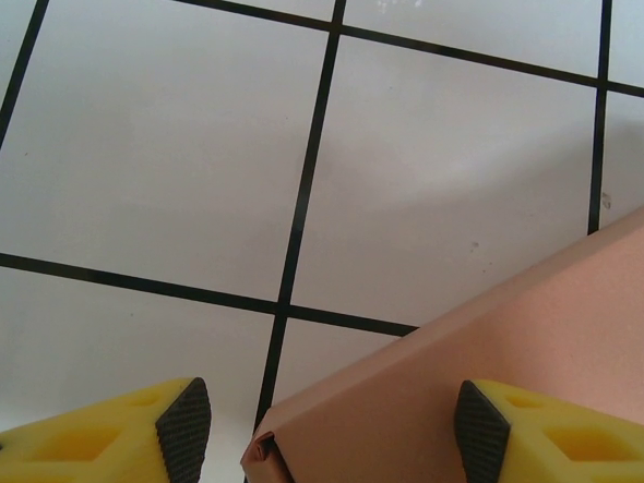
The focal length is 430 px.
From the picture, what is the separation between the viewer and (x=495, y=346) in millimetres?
106

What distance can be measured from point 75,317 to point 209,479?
63 mm

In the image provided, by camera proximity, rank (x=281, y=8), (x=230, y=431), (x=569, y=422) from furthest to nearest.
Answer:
(x=281, y=8) → (x=230, y=431) → (x=569, y=422)

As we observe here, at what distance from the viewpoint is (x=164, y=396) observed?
81mm

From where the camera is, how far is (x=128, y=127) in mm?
142

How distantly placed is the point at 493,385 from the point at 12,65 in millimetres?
172

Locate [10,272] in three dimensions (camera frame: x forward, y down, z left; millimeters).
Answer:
(132, 9, 95)

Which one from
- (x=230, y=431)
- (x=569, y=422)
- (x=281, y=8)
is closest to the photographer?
(x=569, y=422)

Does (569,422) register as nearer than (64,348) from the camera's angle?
Yes

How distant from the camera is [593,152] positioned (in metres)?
0.151

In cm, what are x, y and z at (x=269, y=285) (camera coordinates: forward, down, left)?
(13.7, 1.4, 1.7)

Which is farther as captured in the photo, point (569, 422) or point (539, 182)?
point (539, 182)

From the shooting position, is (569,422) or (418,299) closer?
(569,422)

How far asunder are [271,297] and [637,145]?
0.141m

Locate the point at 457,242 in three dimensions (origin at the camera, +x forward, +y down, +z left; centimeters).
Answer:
(14.3, 0.0, -4.5)

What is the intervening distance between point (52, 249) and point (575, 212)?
17.2 centimetres

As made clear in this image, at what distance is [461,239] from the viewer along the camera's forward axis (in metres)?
0.143

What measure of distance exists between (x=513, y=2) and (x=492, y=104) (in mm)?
43

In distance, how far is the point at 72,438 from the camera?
71mm

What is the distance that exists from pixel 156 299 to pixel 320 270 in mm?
51

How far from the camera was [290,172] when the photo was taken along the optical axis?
0.143 metres

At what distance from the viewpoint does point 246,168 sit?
14.2cm

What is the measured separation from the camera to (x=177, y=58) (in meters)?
0.147
